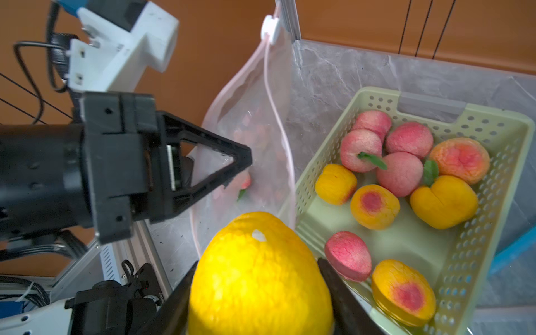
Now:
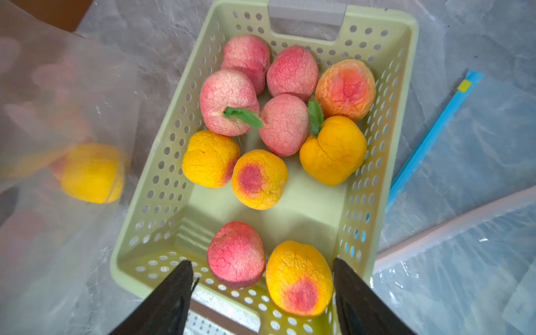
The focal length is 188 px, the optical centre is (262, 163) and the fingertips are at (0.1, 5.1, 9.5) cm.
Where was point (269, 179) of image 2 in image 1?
[387, 205]
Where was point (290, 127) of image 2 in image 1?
[408, 174]
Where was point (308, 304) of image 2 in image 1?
[414, 304]
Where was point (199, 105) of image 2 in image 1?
[336, 147]
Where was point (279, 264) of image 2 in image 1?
[389, 268]
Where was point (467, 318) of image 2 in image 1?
out of view
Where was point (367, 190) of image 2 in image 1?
[474, 245]
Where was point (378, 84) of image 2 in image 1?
[493, 160]
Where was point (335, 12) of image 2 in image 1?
[456, 106]
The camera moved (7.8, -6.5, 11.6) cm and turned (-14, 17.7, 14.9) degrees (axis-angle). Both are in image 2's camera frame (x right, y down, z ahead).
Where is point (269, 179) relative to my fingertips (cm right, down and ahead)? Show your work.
Same point in image 1: (387, 205)
Lens distortion: small
Corrected for the turn = (387, 205) rotated by (14, -17.7, -14.9) degrees = (315, 134)
Shift in x = 315 - 269 = 46 px
Pixels from centre = 315 - 262 = 53 px
Depth = (focal length * move right - pixels from centre * move ahead) / shift = (188 * 7.8 - 53 * 11.6) / 46 = (1466.4 - 614.8) / 46 = 851.6 / 46 = 18.5 cm
Right of the camera = (x - centre x) * depth / focal length = (269 - 262) * 18.5 / 188 = 0.7 cm
Down from the camera = (y - centre y) * depth / focal length = (179 - 163) * 18.5 / 188 = 1.6 cm
From the fingertips = (right, down, depth) - fingertips = (0.7, 1.6, 18.5) - (0.1, 5.1, 9.5) = (0.6, -3.5, 9.0) cm
Between the fingers? no
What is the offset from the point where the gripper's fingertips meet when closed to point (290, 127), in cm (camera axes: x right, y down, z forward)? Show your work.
Same point in image 1: (408, 174)
Lens distortion: small
Corrected for the turn = (408, 174) rotated by (14, -17.7, -14.9) degrees = (327, 103)
Shift in x = 327 - 290 = 37 px
Pixels from centre = 327 - 262 = 65 px
Depth = (focal length * move right - pixels from centre * move ahead) / shift = (188 * 7.8 - 65 * 11.6) / 37 = (1466.4 - 754) / 37 = 712.4 / 37 = 19.3 cm
Right of the camera: about 2.9 cm
Down from the camera: about -3.5 cm
From the fingertips = (right, down, depth) - fingertips = (2.9, -3.5, 19.3) - (0.1, 5.1, 9.5) = (2.8, -8.6, 9.8) cm
Between the fingers? no
